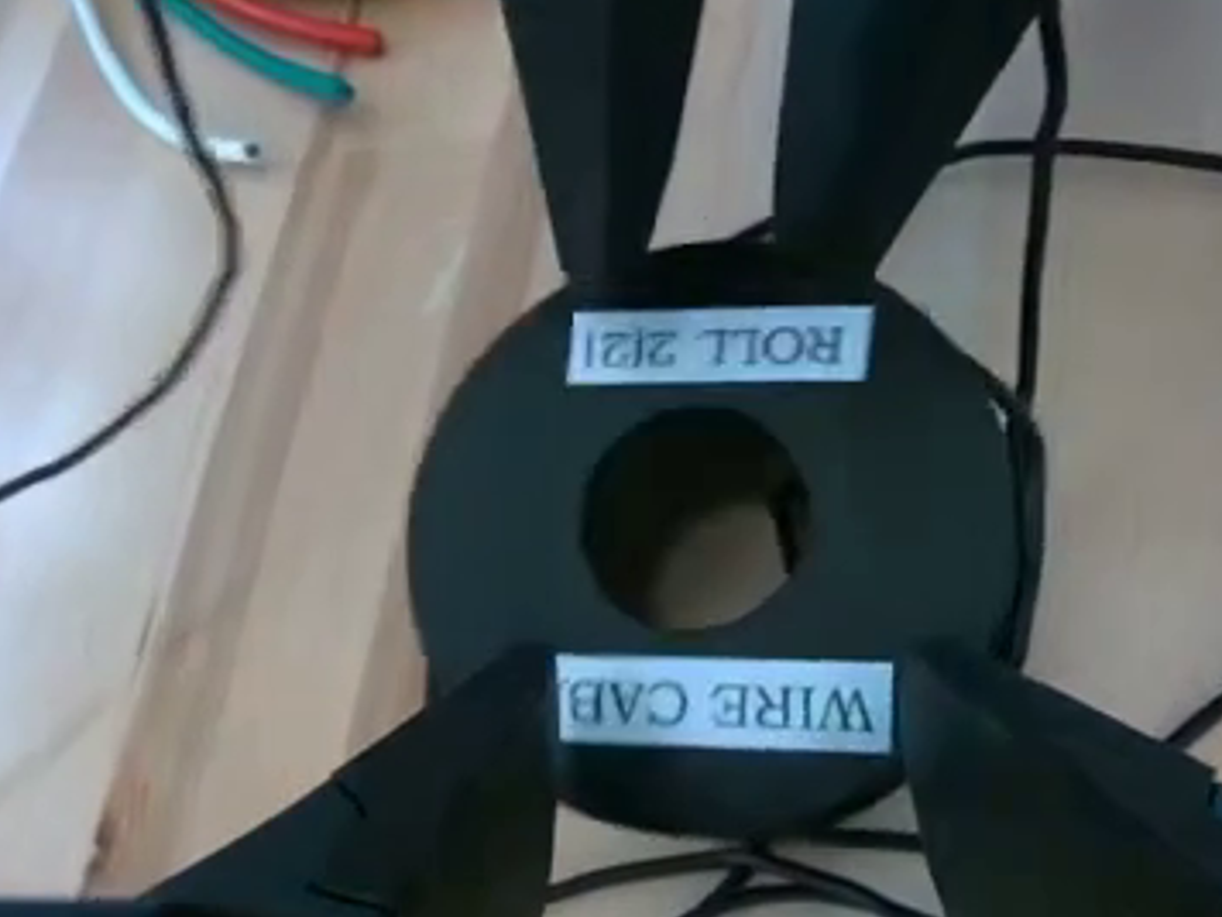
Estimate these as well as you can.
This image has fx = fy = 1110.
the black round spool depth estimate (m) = 0.12
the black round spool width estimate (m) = 0.06
